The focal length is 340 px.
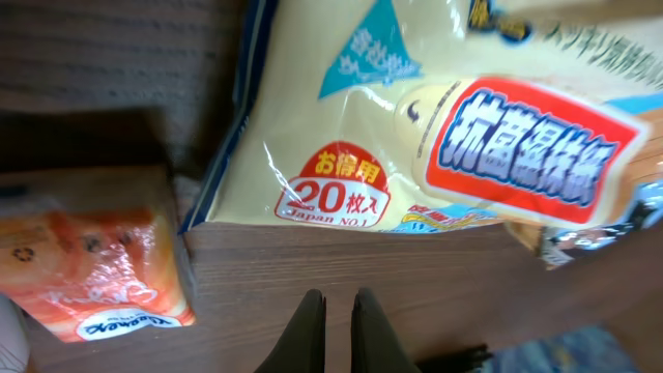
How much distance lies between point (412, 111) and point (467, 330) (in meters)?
0.411

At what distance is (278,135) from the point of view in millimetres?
96

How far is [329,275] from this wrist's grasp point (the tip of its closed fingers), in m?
0.119

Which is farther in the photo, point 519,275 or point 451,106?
point 519,275

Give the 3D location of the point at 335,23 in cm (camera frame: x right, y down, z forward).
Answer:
(0.1, -3.9, 7.9)

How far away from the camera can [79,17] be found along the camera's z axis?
0.081 m

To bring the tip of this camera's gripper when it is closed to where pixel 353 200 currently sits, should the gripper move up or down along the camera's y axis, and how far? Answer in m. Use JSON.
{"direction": "up", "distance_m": 0.029}

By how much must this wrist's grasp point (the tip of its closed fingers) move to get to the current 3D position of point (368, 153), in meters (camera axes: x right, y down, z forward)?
(0.012, -0.044, 0.010)

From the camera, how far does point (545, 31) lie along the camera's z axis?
8.4 centimetres

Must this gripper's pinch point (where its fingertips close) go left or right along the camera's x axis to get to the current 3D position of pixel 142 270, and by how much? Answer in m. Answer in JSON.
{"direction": "left", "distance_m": 0.061}

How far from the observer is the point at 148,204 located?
0.321 ft

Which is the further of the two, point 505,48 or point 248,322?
point 248,322

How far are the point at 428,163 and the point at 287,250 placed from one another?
3.79 inches

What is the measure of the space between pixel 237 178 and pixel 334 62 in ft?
0.146

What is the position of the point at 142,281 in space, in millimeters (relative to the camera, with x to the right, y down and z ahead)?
(-63, 31, 111)

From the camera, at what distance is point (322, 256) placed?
19.3 centimetres

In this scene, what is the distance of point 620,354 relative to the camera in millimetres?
785

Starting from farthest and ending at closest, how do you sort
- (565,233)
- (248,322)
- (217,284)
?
(248,322), (217,284), (565,233)

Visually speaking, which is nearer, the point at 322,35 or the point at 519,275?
the point at 322,35

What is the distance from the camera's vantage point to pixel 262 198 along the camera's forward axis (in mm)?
108

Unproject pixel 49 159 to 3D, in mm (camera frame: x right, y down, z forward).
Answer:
(-88, -9, 103)

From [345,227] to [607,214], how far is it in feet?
0.374

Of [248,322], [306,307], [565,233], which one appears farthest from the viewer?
[248,322]

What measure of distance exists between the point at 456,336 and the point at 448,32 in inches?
17.16

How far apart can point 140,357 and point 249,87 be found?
212 millimetres

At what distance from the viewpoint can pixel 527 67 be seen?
0.092 metres

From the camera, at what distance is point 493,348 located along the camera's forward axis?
0.577 metres
